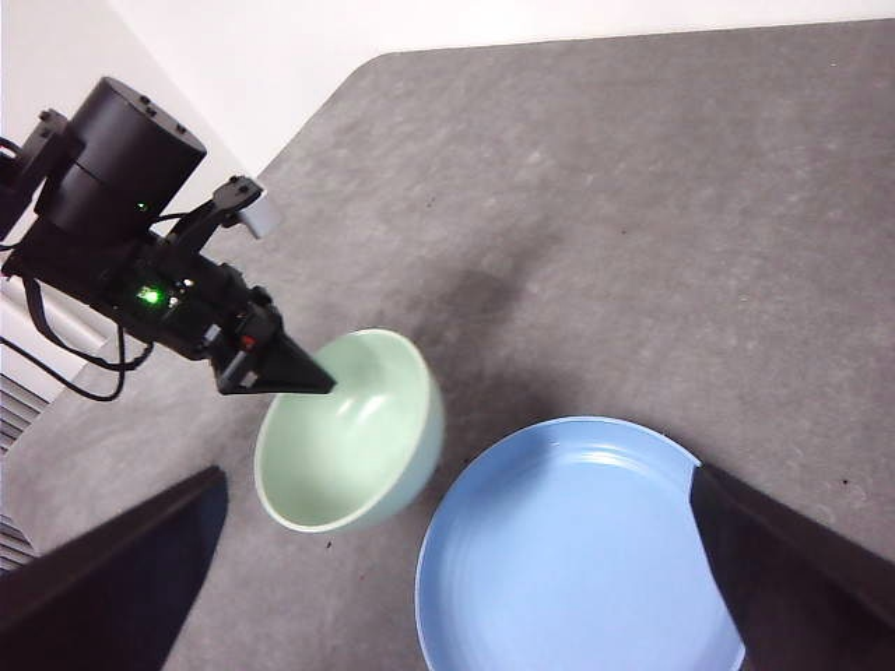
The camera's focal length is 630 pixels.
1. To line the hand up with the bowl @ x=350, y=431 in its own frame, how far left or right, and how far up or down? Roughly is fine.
It's 8 cm to the left and 16 cm down.
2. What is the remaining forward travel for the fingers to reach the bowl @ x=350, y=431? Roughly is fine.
29 cm forward.
